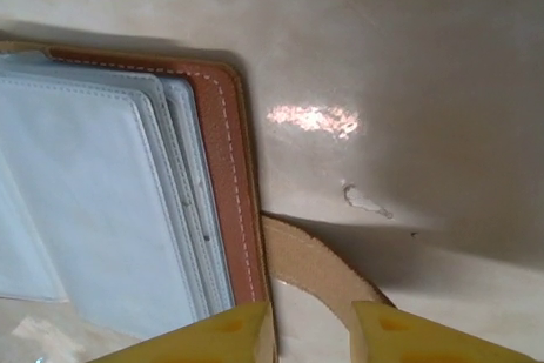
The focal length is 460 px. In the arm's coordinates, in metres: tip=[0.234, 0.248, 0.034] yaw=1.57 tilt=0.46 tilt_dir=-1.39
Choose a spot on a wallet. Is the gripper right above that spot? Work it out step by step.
Wallet: at (95, 173)
Spot straight below the gripper: (357, 243)
Gap right in the image ≈ -0.068 m
Gap up in the image ≈ 0.011 m
Image right, in the arm's axes = (cos(yaw), sin(yaw)) = (cos(1.57), sin(1.57)) = (0.001, 1.000)
Image up, in the arm's axes = (-sin(yaw), cos(yaw)) = (-1.000, 0.001)
Move = gap right × image right + gap up × image up = -0.068 × (0.001, 1.000) + 0.011 × (-1.000, 0.001) = (-0.011, -0.068) m
Target = tip + move = (0.234, 0.248) + (-0.011, -0.068) = (0.223, 0.180) m
Distance to move = √((-0.011)² + (-0.068)²) = 0.069 m
Lined up (within 0.02 m)? 0.069 ≥ 0.02, so no
